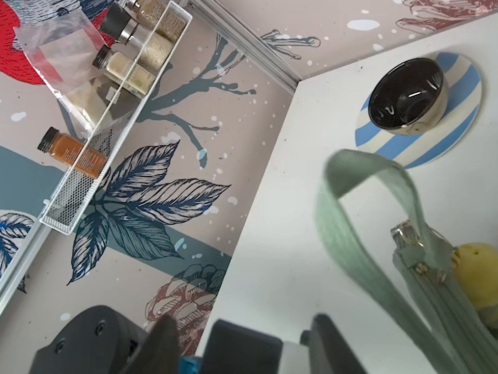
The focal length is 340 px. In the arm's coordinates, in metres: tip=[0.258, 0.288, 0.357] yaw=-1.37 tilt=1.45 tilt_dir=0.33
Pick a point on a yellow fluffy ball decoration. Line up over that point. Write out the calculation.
Yellow fluffy ball decoration: pixel (485, 277)
Going straight down, the gripper lands: below the image
Gap right in the image ≈ 0.014 m
Gap up in the image ≈ 0.128 m
Image right, in the arm's axes = (cos(yaw), sin(yaw)) = (cos(-1.37), sin(-1.37)) = (0.199, -0.980)
Image up, in the arm's axes = (-sin(yaw), cos(yaw)) = (0.980, 0.199)
Move = gap right × image right + gap up × image up = 0.014 × (0.199, -0.980) + 0.128 × (0.980, 0.199) = (0.128, 0.012) m
New position = tip + move = (0.258, 0.288) + (0.128, 0.012) = (0.386, 0.300) m
Distance to move = √(0.128² + 0.012²) = 0.129 m
Lined up already (within 0.02 m)? 0.129 ≥ 0.02, so no
